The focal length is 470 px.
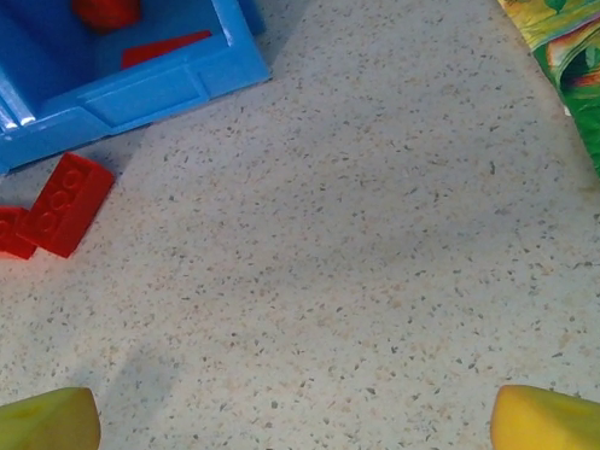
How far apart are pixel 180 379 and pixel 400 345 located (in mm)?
122

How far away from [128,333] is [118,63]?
0.669 feet

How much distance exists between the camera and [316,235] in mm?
267

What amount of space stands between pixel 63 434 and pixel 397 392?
178mm

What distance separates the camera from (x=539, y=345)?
218 millimetres

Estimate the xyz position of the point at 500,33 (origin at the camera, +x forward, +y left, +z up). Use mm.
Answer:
(281, -117, 112)

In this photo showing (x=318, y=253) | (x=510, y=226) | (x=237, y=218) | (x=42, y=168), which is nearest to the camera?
(x=510, y=226)

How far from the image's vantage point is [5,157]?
298 millimetres

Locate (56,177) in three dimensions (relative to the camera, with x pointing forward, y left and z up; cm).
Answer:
(30.9, 16.2, 3.1)

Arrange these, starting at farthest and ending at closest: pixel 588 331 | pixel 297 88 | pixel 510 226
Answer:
pixel 297 88 → pixel 510 226 → pixel 588 331

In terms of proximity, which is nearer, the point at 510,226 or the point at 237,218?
the point at 510,226

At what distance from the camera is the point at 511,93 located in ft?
0.873

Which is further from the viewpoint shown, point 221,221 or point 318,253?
point 221,221

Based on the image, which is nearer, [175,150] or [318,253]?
[318,253]

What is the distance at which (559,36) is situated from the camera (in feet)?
0.806

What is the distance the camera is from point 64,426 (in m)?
0.079

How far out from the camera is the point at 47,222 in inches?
11.71

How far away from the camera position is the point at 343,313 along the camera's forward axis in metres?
0.248

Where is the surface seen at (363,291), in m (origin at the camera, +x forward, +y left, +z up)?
(0.249, -0.033, -0.035)

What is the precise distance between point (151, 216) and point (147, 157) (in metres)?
0.045

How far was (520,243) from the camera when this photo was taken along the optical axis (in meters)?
0.237

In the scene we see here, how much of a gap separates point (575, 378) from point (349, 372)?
0.332 feet

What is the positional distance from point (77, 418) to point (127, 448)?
198 millimetres
